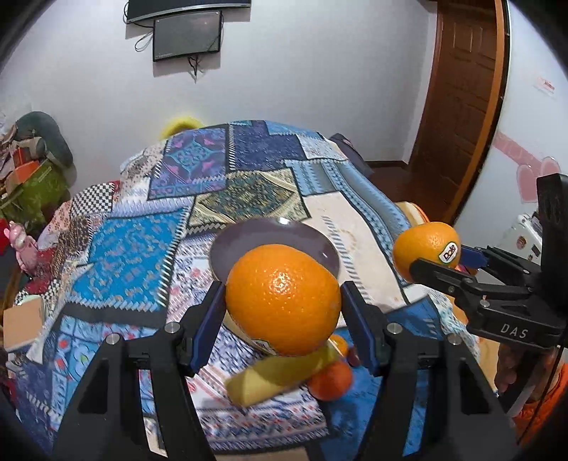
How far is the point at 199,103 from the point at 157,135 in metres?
0.332

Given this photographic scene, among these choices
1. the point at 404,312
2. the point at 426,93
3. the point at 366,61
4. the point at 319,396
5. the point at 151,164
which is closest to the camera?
the point at 319,396

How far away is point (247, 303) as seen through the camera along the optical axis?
9.2cm

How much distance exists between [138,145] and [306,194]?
4.105 feet

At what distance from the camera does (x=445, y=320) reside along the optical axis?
0.791 feet

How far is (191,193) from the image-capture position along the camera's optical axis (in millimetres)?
468

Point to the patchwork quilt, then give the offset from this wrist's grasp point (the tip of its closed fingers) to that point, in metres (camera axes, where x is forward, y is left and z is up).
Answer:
[141, 255], offset (0.173, 0.236, -0.010)

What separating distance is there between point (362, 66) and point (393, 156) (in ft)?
3.435

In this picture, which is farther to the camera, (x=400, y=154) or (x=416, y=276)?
(x=400, y=154)

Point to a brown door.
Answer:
(458, 106)

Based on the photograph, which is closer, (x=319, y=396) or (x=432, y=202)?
(x=319, y=396)

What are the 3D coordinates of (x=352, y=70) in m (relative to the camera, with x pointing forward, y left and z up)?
(1.252, -0.501, 1.175)

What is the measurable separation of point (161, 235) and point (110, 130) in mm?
1209

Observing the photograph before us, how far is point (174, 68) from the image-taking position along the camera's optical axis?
890mm

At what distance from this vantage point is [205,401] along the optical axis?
0.151 metres

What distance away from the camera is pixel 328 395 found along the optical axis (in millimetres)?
158

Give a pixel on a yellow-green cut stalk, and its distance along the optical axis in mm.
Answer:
[277, 376], 158 mm

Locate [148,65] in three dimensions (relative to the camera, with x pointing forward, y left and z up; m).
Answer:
(0.803, 0.784, 0.941)

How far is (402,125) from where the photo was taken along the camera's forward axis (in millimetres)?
1738

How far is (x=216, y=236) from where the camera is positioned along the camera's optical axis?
33.2 centimetres

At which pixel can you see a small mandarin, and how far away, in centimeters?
(331, 381), 16.3 centimeters
